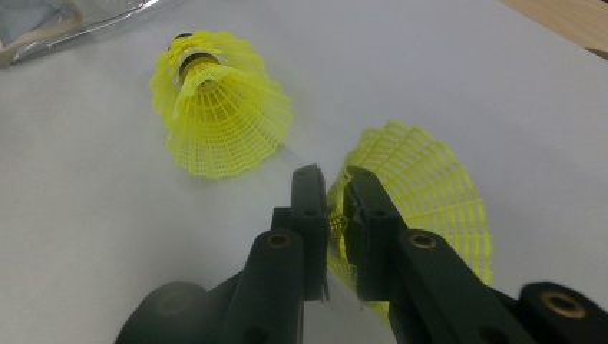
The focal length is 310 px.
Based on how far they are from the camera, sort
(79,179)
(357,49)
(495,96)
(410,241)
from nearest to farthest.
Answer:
(410,241) → (79,179) → (495,96) → (357,49)

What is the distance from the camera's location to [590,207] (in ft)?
0.546

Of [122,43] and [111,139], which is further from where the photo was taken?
[122,43]

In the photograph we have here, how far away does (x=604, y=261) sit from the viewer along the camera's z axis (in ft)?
0.501

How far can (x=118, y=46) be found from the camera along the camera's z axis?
0.782ft

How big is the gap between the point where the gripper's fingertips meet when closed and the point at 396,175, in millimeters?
49

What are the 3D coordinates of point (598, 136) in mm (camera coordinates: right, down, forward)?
(179, -21, 187)

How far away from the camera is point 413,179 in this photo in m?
0.141

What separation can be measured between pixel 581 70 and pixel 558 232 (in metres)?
0.128

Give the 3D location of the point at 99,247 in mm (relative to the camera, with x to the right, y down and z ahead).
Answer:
(-107, 40, 163)

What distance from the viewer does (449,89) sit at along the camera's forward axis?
20.8 cm

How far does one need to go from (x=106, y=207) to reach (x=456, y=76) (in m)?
0.236

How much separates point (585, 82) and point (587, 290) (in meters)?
0.143

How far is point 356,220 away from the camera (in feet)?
0.263

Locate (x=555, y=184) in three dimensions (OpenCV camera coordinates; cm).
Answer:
(14.2, 0.7, 17.4)

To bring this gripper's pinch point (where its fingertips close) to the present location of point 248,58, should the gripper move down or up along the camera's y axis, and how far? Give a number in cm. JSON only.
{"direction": "up", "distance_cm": 7.0}

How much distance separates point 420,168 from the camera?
140mm

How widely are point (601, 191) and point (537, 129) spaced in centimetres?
4.7

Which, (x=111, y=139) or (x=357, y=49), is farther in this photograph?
(x=357, y=49)

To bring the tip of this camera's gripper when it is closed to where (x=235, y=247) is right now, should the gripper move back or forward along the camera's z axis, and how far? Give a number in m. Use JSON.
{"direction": "forward", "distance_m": 0.049}

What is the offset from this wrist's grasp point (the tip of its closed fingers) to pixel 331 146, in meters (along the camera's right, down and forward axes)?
(0.008, -0.021, 0.077)

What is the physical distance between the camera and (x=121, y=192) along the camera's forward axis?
0.584 feet

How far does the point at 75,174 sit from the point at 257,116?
114 mm

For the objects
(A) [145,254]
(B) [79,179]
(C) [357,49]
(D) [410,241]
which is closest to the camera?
(D) [410,241]

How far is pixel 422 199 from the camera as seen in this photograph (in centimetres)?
13.5

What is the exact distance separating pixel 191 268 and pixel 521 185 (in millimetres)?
184

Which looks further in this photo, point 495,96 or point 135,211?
point 495,96
